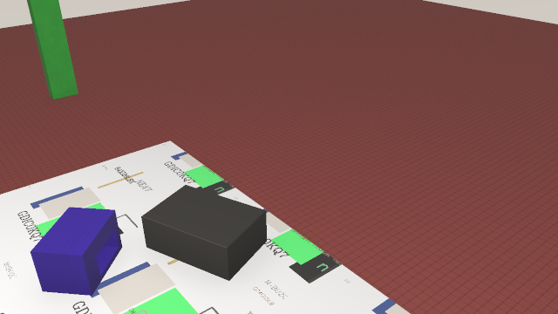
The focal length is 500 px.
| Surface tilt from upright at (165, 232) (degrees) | 0 deg |
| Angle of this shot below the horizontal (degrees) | 28 deg |
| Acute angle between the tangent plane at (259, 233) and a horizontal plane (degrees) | 90 deg |
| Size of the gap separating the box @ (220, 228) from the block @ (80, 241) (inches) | 1.1 inches |
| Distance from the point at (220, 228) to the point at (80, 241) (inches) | 5.4 inches |
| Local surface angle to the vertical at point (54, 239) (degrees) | 90 deg |
